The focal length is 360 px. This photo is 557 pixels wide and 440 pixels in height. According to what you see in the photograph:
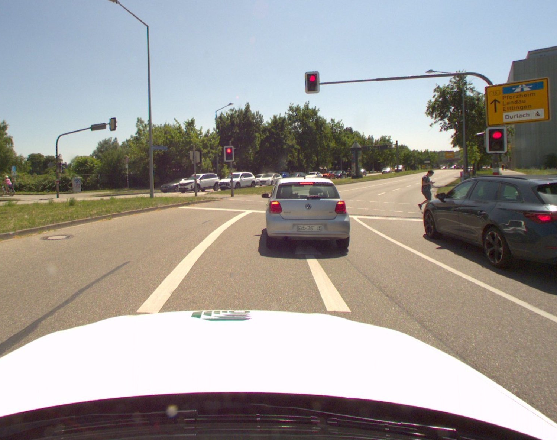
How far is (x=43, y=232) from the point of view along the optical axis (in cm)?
903

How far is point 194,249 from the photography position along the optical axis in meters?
7.36

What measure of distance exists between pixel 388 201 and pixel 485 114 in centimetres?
644

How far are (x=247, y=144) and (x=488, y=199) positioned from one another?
4224 centimetres

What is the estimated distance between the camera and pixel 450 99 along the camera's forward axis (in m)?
36.1

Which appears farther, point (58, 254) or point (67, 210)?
point (67, 210)

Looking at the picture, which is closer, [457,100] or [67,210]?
[67,210]

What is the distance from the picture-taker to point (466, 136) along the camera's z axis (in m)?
33.1

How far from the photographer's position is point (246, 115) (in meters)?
47.3

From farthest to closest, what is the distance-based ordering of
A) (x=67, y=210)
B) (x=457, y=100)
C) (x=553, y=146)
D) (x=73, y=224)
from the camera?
(x=553, y=146) → (x=457, y=100) → (x=67, y=210) → (x=73, y=224)

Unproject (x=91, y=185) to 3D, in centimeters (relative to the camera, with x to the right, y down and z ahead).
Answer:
(-2055, -352, 3633)

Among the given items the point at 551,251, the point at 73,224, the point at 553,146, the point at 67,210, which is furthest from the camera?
the point at 553,146

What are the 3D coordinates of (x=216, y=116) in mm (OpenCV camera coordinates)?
(-8913, -14331, 48693)

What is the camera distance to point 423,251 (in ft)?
24.9

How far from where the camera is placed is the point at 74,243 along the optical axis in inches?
303

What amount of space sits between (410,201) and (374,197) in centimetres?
341

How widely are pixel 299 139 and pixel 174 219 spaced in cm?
5425

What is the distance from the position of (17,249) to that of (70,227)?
3.33 metres

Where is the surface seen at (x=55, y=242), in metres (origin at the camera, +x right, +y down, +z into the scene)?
(-5.31, 0.57, 7.91)

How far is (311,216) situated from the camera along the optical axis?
7432 millimetres

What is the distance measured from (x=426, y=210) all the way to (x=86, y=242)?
8.05m

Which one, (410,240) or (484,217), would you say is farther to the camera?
(410,240)

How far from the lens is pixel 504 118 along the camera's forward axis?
1446 cm
